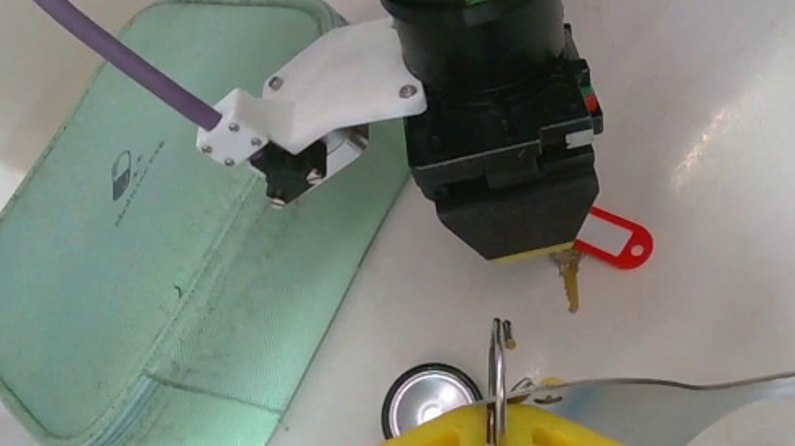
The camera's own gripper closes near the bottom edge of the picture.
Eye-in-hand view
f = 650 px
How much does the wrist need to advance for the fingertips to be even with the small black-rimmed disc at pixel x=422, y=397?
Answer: 6.0 in
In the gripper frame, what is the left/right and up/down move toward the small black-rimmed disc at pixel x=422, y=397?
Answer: left 1.3 in, then down 5.2 in
